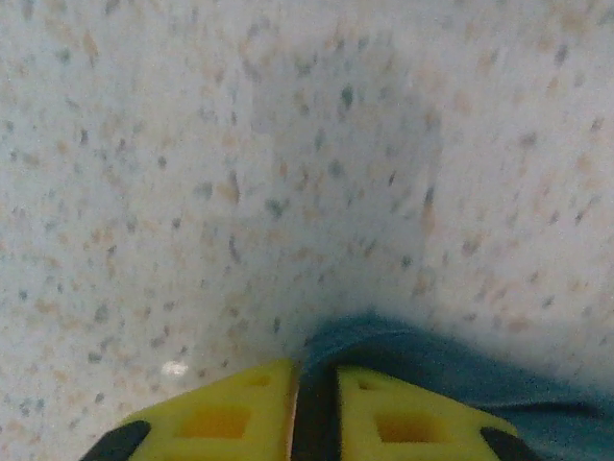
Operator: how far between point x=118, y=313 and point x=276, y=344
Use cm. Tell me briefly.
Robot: I'd say 3.7cm.
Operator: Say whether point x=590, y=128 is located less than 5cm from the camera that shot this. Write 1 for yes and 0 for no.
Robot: 0
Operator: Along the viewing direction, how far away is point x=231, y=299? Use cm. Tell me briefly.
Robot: Point x=231, y=299 sits about 8.9cm away.
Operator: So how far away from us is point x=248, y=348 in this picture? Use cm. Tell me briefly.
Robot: Point x=248, y=348 sits about 9.2cm away.
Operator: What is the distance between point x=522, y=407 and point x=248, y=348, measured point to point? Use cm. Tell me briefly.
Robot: It comes to 6.4cm.
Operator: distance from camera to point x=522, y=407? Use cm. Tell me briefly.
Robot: Somewhere near 9.2cm.
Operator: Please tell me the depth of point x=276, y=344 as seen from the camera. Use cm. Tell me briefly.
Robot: About 9.2cm from the camera.
